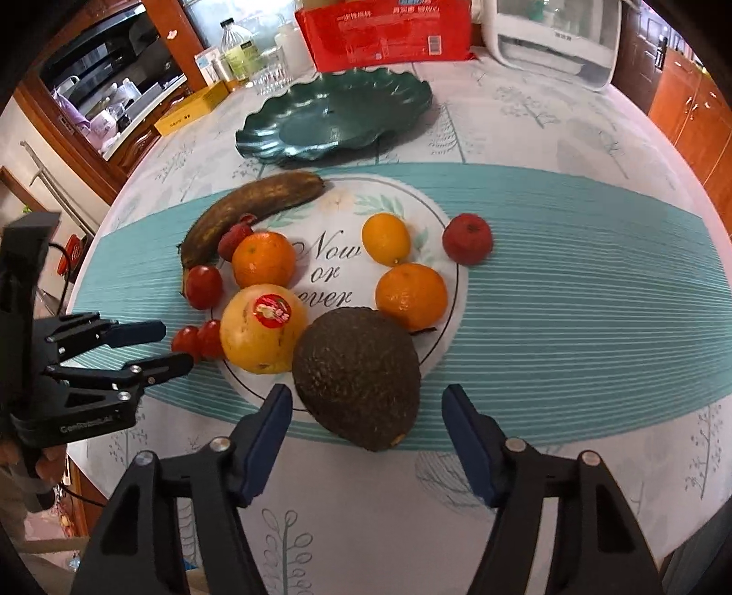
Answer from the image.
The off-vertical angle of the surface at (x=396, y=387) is 53 deg.
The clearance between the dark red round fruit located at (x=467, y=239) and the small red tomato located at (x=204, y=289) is 164 mm.
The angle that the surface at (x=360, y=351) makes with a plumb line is 78 deg.
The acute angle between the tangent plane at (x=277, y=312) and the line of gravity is 47 deg.
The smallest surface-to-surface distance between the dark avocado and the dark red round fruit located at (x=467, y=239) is 67 mm.
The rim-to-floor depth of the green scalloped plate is 18 mm.
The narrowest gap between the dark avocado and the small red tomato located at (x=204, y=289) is 107 mm.
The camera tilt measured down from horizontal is 63 deg.
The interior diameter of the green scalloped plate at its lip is 220 mm.
